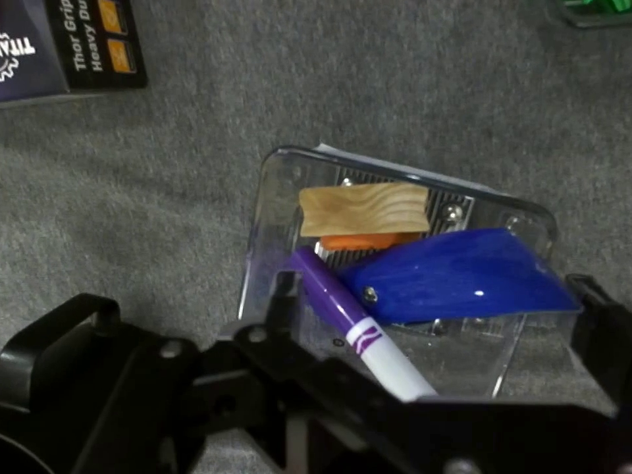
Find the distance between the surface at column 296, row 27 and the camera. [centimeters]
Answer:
23 centimeters
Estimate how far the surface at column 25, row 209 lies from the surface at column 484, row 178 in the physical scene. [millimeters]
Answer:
253 millimeters
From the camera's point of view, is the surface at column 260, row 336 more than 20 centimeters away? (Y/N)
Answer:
N
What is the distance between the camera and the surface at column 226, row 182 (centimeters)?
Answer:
26 centimeters
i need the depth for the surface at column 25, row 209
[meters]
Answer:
0.29 meters
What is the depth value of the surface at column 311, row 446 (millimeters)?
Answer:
98 millimeters
